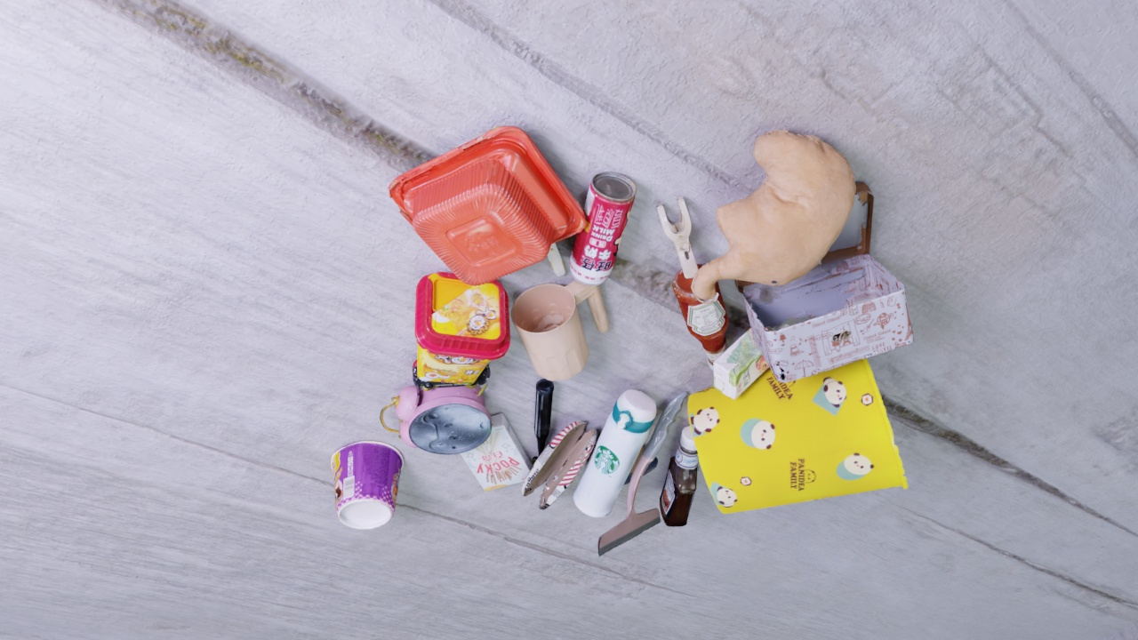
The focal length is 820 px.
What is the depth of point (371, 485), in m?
1.186
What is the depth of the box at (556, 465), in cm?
127.4
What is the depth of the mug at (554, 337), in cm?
106.1
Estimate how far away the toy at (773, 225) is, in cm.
93.6
